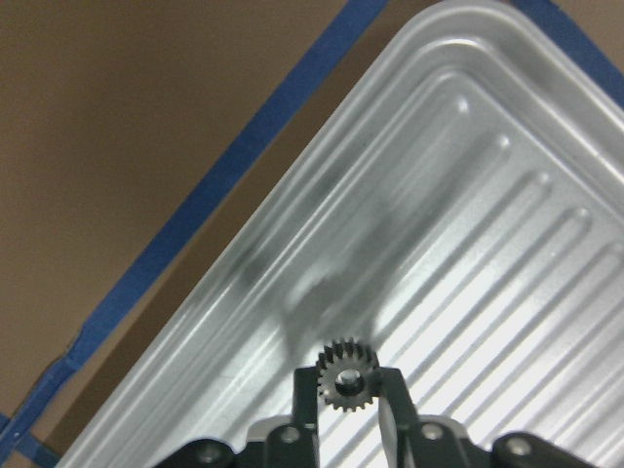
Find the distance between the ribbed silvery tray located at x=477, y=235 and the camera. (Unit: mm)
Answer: 160
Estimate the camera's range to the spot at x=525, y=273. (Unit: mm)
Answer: 163
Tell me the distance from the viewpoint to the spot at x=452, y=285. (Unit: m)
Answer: 0.163
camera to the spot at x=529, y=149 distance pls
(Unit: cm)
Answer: 15.4
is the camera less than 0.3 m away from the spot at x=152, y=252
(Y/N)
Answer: Y.
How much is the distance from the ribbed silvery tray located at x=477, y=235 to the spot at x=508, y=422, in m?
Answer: 0.076
